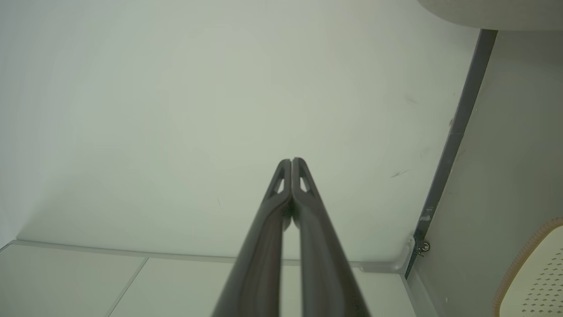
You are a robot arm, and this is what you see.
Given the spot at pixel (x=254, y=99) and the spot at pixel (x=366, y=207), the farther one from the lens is the spot at pixel (x=366, y=207).
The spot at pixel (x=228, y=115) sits 68 centimeters from the camera.
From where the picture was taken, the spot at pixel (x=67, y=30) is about 58 centimeters away.
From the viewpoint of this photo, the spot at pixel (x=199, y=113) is 68 centimeters away.
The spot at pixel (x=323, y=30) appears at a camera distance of 57 centimeters.
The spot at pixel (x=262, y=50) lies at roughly 60 centimeters from the camera.
